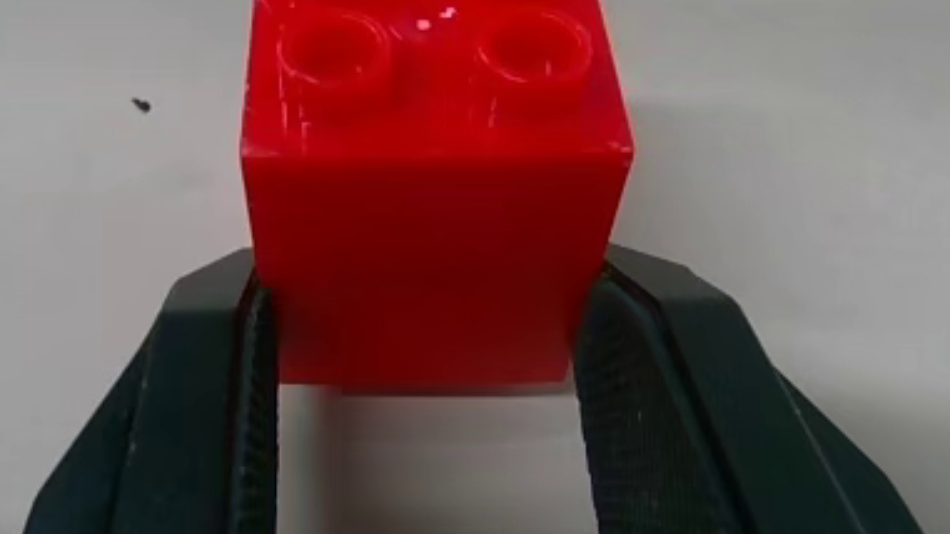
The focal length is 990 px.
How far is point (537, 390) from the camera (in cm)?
10.1
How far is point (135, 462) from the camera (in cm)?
6.6
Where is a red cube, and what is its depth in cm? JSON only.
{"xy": [437, 123], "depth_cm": 7.8}
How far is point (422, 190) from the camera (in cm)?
7.9
